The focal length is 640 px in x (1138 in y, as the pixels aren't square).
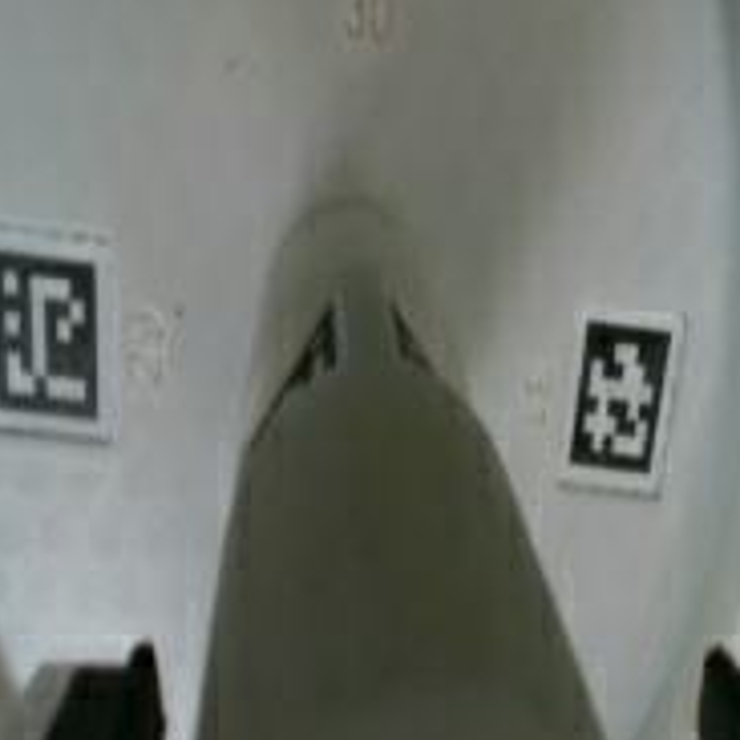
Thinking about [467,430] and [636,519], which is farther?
[636,519]

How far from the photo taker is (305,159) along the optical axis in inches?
5.08

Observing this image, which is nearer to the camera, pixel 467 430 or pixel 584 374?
pixel 467 430

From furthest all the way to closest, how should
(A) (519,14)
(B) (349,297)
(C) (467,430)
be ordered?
(A) (519,14)
(B) (349,297)
(C) (467,430)

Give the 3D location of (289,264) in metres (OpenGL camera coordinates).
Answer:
(-0.016, 0.012, -0.128)

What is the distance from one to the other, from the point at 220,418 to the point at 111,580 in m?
0.033

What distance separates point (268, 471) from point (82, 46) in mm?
74

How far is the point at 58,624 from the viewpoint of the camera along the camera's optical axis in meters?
0.146

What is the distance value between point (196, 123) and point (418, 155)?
44 mm

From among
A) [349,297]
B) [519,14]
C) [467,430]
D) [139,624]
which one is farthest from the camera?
[139,624]

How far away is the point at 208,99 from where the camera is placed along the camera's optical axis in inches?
4.93

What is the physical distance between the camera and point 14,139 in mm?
124

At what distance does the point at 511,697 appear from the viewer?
0.049 metres

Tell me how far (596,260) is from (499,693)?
102mm

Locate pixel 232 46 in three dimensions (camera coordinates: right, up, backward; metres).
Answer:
(-0.026, 0.035, -0.124)

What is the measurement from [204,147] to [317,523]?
3.05 inches

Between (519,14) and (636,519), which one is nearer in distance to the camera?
(519,14)

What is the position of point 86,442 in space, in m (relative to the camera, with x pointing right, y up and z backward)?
(-0.060, -0.009, -0.138)

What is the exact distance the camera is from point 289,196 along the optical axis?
13.0 cm

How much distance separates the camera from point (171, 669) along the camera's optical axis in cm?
15.1

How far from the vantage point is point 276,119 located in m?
0.127

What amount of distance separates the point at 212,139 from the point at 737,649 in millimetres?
134

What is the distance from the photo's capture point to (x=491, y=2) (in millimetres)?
126
